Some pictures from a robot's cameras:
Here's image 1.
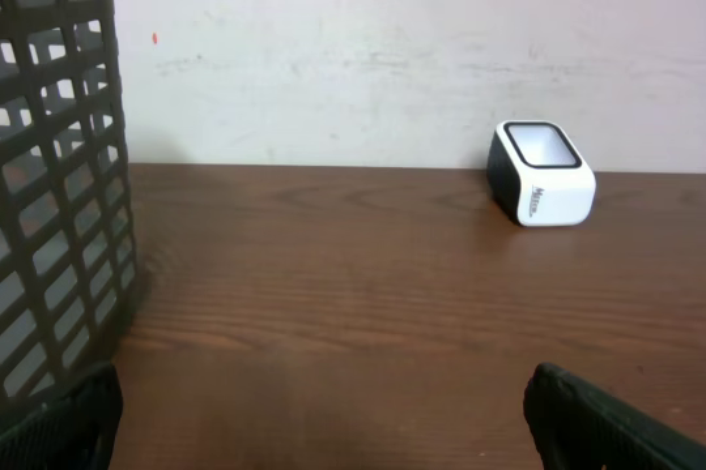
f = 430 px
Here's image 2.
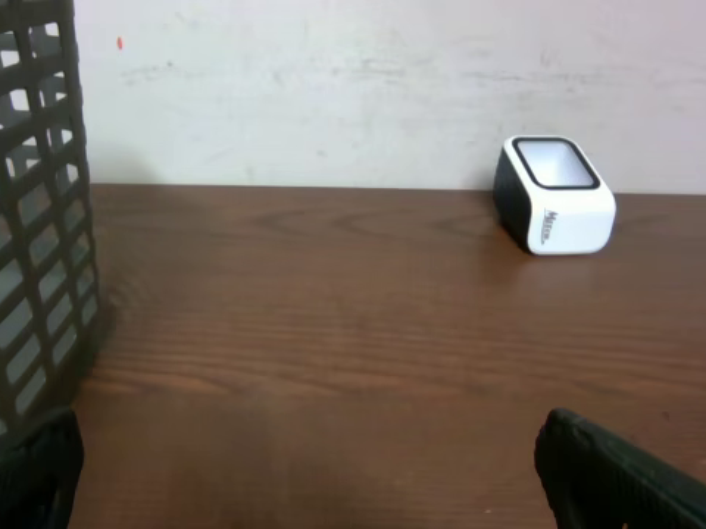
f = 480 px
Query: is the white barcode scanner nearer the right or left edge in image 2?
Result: Right.
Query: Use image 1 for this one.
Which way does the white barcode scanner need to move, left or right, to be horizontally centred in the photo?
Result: Left.
